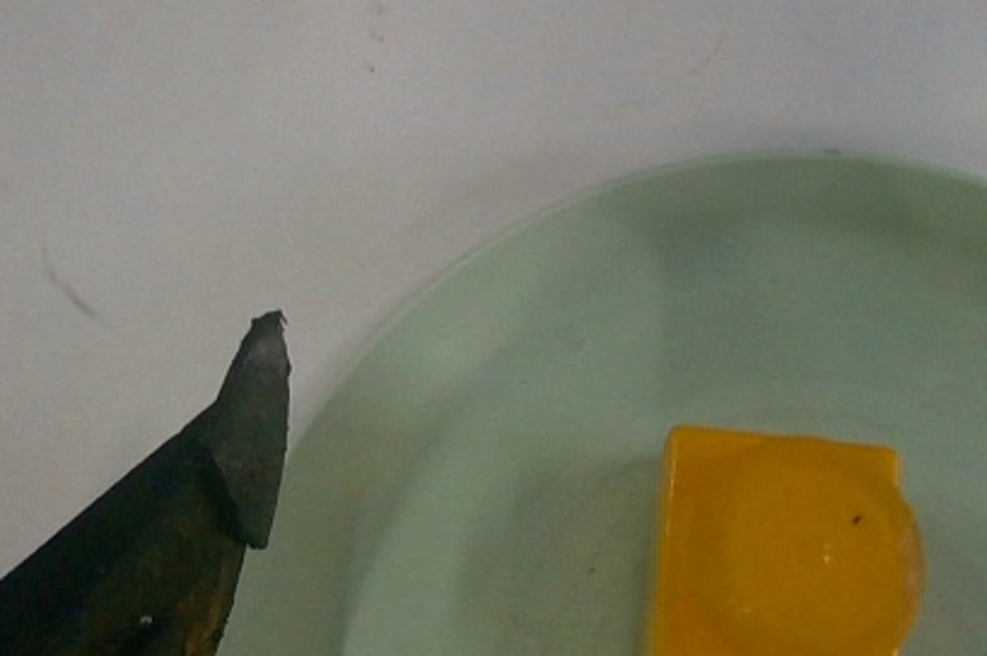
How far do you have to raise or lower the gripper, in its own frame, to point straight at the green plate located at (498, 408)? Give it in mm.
down 41 mm
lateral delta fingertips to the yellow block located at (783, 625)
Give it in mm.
right 12 mm
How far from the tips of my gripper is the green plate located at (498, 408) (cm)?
about 6.8 cm
